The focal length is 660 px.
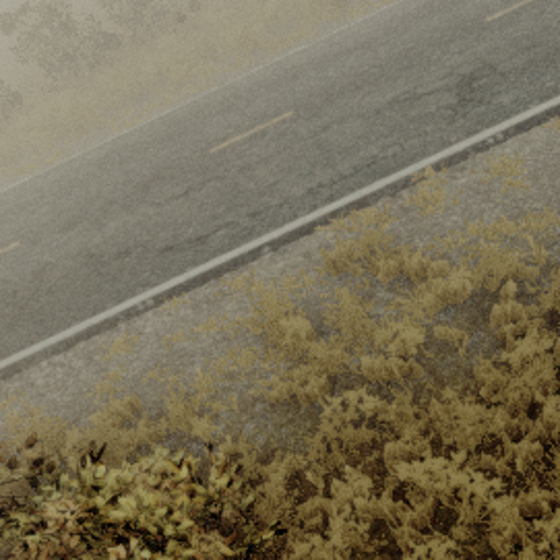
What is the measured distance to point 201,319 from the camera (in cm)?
938

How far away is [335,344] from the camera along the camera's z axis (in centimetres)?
758

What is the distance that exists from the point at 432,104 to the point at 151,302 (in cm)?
584

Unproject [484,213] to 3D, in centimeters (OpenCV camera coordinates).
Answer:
(273, -81, 929)

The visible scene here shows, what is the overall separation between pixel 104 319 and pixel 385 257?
426 centimetres

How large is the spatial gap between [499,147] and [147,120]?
879 centimetres

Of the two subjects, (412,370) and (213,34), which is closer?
(412,370)

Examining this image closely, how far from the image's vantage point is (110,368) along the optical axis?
29.9 feet

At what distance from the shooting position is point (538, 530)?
518cm

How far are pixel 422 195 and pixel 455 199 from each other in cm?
48

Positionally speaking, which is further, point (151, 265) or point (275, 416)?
point (151, 265)

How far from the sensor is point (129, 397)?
8055mm

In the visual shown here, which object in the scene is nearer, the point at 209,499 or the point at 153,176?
the point at 209,499

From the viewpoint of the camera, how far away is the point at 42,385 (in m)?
9.30

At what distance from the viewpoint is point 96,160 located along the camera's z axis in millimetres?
15119

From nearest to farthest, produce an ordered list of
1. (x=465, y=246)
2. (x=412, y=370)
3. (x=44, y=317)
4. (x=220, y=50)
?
(x=412, y=370)
(x=465, y=246)
(x=44, y=317)
(x=220, y=50)

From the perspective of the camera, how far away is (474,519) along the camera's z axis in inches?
230

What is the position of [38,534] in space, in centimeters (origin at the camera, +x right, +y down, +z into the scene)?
(-149, 157, 382)

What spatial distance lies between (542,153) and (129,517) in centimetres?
822

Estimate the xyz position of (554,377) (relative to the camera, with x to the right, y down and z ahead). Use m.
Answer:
(2.66, 0.98, 6.49)

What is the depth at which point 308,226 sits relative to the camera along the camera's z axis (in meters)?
10.2

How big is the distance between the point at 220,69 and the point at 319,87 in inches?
188

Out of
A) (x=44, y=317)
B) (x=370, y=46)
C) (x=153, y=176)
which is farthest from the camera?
(x=370, y=46)
